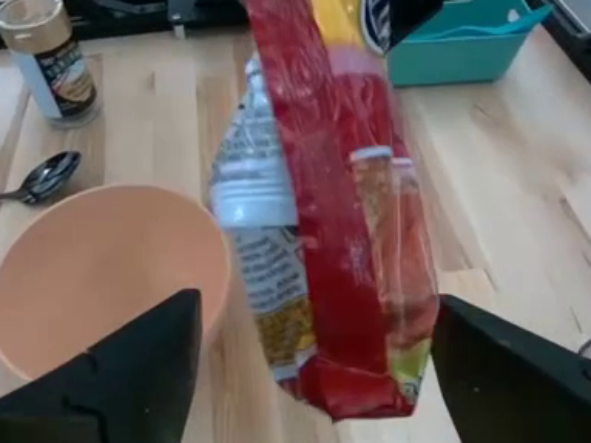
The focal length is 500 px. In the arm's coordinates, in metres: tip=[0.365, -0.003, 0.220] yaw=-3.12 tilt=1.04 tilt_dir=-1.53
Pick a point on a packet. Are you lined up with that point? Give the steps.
Packet: pixel (334, 212)
Where the gripper would land if lowered vertically: (318, 312)
Offset right in the image ≈ 0.001 m
Offset up in the image ≈ 0.003 m
Image right, in the arm's axes = (cos(yaw), sin(yaw)) = (cos(-3.12), sin(-3.12)) = (-1.000, -0.022)
Image up, in the arm's axes = (-sin(yaw), cos(yaw)) = (0.022, -1.000)
Move = offset right × image right + offset up × image up = 0.001 × (-1.000, -0.022) + 0.003 × (0.022, -1.000) = (-0.001, -0.003) m
Target = tip + move = (0.365, -0.003) + (-0.001, -0.003) = (0.364, -0.006) m
Distance to move = √((-0.001)² + (-0.003)²) = 0.003 m
Lined up (within 0.02 m)? 0.003 < 0.02, so yes
